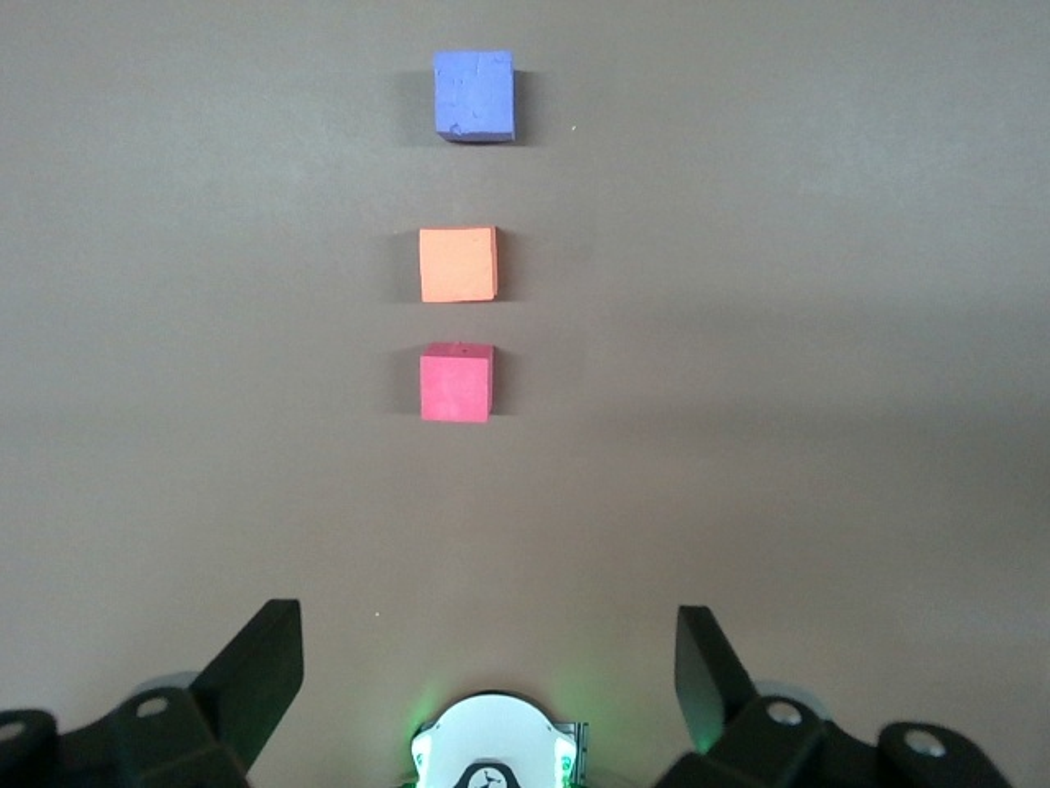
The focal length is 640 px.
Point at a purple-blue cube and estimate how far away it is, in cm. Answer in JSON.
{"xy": [473, 94], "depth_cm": 49.5}
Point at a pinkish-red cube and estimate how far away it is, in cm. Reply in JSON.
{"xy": [458, 383], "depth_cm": 55.8}
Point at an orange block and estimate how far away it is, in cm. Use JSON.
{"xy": [458, 263], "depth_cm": 52.6}
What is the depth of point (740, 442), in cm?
63.3
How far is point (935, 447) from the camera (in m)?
0.634
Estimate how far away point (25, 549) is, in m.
0.670
